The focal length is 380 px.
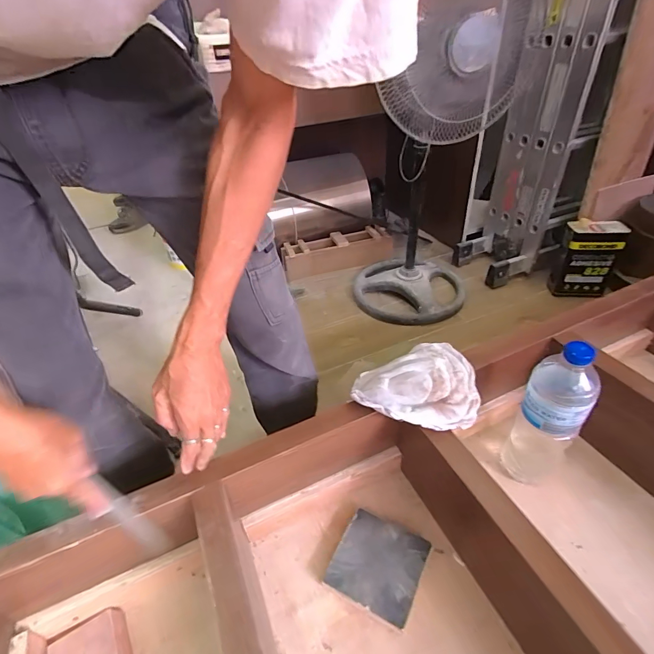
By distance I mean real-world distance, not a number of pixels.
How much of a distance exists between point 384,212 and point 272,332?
5.222 feet

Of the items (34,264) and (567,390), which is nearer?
(34,264)

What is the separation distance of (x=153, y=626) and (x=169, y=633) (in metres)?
0.027

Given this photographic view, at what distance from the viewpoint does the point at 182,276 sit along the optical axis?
160.5 cm

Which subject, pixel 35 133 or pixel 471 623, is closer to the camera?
pixel 35 133

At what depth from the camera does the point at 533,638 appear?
428 millimetres

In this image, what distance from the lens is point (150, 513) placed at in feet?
1.535

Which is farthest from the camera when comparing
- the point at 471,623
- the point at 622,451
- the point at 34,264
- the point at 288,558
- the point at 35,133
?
the point at 622,451

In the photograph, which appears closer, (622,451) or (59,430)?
(59,430)

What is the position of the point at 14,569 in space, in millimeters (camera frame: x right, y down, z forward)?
(-350, 271, 430)

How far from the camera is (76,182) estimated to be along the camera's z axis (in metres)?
0.400

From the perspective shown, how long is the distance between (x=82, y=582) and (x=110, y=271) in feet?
1.294

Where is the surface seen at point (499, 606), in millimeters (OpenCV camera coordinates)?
(215, 348, 478)

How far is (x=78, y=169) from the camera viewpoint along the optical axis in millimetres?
386

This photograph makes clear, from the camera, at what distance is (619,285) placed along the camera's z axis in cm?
144.4

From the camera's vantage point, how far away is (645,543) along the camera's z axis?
53.3cm

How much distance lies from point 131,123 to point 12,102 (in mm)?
94

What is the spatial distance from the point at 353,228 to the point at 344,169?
275 mm

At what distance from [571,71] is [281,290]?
1.285 meters

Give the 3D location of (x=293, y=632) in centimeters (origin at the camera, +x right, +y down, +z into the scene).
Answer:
(-4.1, 38.1, 47.8)

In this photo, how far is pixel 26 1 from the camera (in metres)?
0.200

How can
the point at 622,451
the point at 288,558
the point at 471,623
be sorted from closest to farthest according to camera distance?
the point at 471,623
the point at 288,558
the point at 622,451

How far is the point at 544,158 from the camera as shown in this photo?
1365 millimetres
